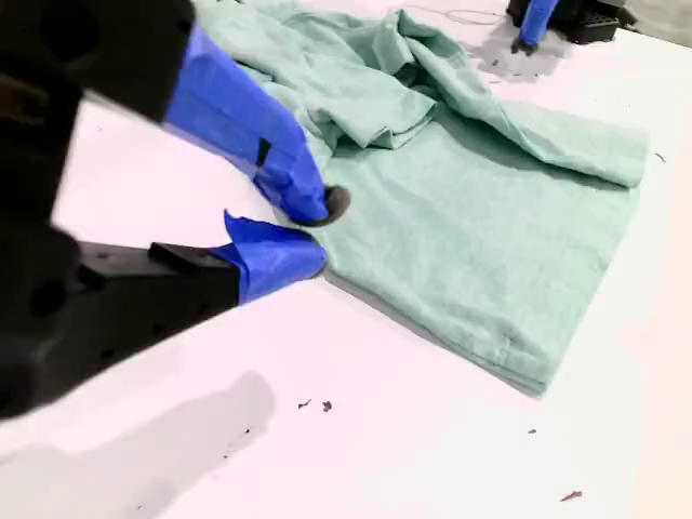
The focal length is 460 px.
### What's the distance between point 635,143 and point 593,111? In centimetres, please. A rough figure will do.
5

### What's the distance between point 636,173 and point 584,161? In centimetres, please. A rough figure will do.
3

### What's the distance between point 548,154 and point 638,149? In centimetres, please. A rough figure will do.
5

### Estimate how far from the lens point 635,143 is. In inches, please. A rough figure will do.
10

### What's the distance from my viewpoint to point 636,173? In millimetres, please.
238

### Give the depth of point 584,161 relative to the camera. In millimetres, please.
237

